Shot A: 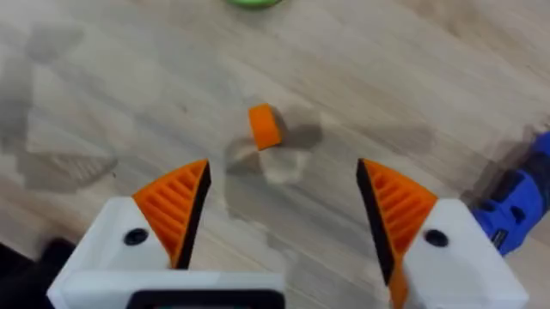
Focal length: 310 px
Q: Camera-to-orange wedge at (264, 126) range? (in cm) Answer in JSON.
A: {"value_cm": 26.3}
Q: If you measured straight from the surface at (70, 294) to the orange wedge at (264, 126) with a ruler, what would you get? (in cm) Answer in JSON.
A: {"value_cm": 18.5}
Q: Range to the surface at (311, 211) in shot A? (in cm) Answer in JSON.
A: {"value_cm": 34.4}
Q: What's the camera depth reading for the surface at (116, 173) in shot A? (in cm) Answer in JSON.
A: {"value_cm": 34.5}
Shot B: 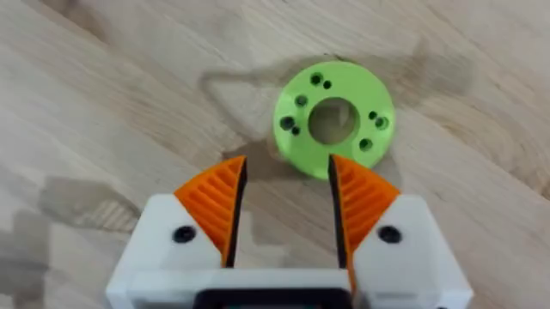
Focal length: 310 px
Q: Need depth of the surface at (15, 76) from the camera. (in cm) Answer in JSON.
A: {"value_cm": 25.8}
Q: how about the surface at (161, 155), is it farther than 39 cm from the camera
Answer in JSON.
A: {"value": false}
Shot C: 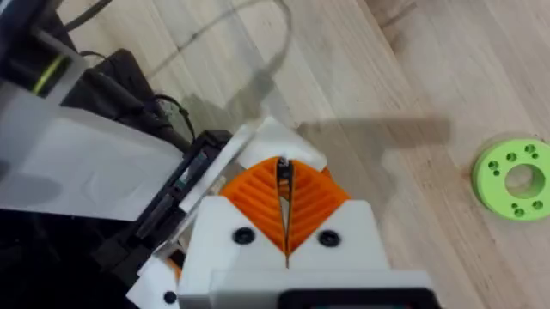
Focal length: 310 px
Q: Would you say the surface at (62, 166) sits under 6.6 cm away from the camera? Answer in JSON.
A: {"value": false}
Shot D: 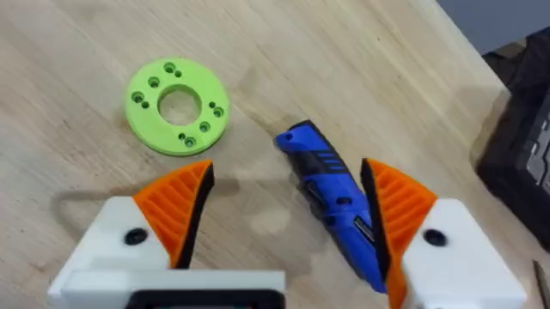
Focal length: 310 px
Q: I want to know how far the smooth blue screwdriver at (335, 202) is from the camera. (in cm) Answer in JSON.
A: {"value_cm": 30.8}
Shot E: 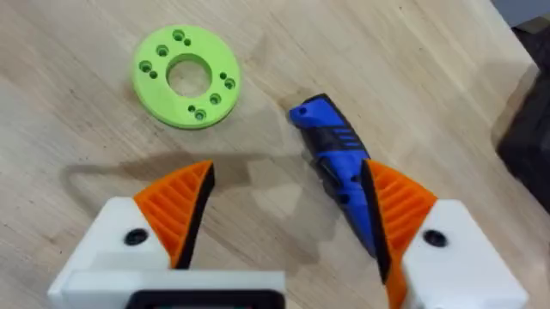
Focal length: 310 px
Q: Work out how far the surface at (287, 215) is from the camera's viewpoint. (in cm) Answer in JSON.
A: {"value_cm": 31.4}
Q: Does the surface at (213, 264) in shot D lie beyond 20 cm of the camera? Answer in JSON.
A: {"value": true}
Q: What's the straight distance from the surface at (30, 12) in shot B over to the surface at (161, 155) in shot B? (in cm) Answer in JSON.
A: {"value_cm": 15.3}
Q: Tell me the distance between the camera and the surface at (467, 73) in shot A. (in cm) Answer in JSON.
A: {"value_cm": 33.2}
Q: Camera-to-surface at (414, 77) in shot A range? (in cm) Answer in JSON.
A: {"value_cm": 33.3}
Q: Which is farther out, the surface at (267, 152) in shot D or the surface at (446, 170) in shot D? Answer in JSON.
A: {"value": "surface at (446, 170) in shot D"}
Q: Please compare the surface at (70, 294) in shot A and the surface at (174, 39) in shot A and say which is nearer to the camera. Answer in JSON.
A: {"value": "surface at (70, 294) in shot A"}
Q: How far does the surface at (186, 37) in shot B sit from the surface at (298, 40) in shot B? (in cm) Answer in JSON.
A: {"value_cm": 8.8}
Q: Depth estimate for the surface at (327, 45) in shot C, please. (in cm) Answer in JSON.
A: {"value_cm": 37.5}
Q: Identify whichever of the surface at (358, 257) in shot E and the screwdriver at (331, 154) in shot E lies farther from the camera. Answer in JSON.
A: {"value": "surface at (358, 257) in shot E"}
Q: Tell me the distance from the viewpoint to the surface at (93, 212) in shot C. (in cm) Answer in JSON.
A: {"value_cm": 17.9}
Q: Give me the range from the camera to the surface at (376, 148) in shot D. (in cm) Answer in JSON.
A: {"value_cm": 37.7}
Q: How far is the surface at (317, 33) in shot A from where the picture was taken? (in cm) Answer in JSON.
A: {"value_cm": 33.3}
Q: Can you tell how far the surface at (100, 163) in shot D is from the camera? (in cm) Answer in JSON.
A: {"value_cm": 27.1}
